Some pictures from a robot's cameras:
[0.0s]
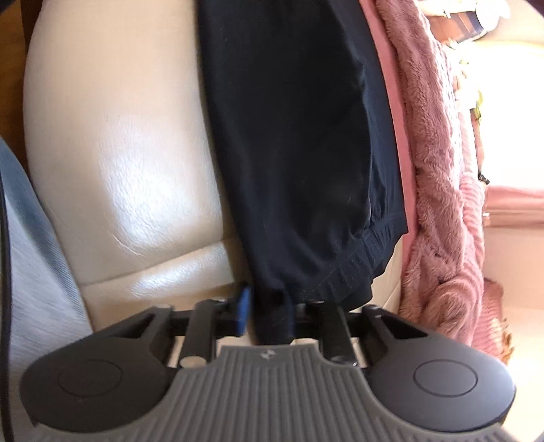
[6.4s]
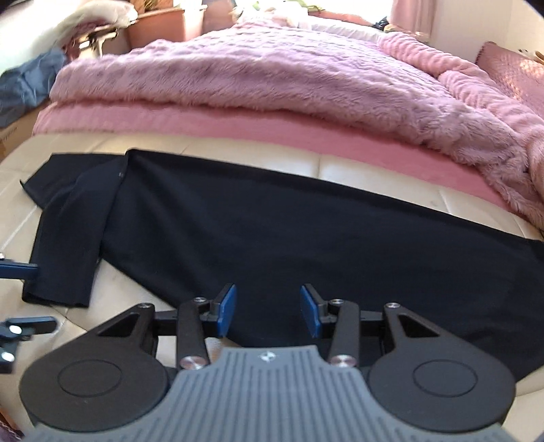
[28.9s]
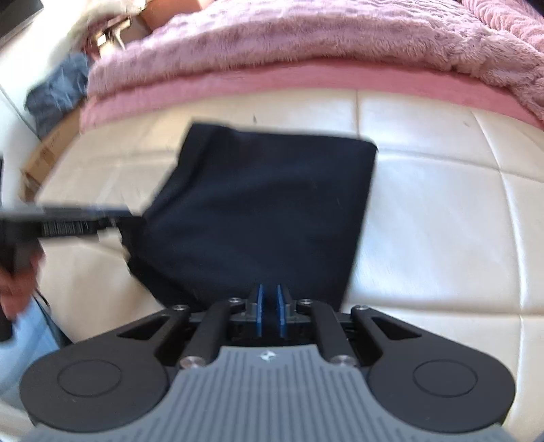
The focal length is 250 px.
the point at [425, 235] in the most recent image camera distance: 9 inches
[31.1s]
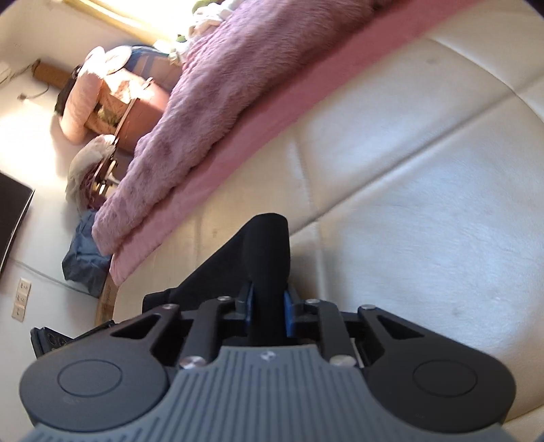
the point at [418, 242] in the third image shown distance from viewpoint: 9 inches
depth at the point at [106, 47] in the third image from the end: 49 inches
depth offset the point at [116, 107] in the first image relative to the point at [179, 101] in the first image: -1 inch
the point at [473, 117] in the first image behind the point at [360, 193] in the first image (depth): 58 inches
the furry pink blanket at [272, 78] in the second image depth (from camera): 16 inches
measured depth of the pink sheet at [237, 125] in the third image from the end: 16 inches
